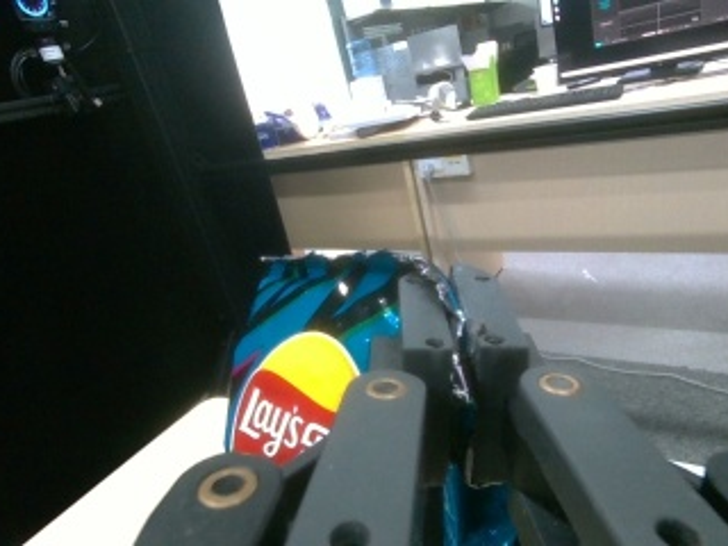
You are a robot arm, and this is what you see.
Give me the depth of the point at (308, 367). Give it in centimeters. Format: JSON
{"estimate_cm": 14.2}
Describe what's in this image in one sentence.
A dark grey gripper is holding a blue Lay's chip bag by its edge, with a cluttered desk and a monitor in the background.
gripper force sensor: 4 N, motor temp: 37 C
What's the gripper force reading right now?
4 N
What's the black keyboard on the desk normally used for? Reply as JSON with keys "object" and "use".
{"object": "keyboard", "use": "typing input into a computer"}
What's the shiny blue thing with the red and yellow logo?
It's a bag of Lay's chips.
